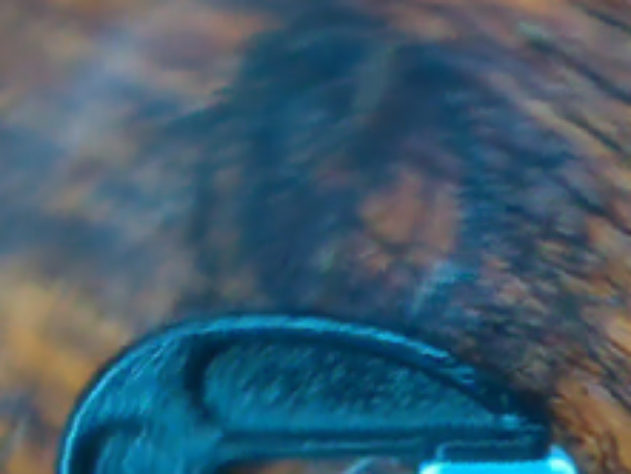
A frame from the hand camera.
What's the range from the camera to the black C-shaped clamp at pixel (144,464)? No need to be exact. 38 cm.
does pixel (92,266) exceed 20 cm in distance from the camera Yep.
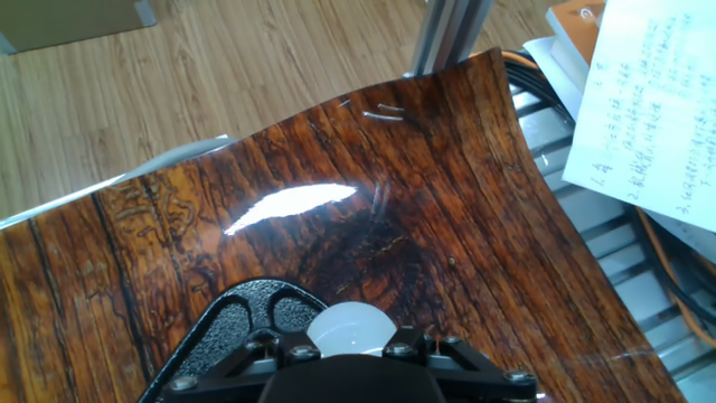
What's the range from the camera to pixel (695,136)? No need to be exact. 36 cm.
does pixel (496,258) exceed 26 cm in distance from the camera Yep.
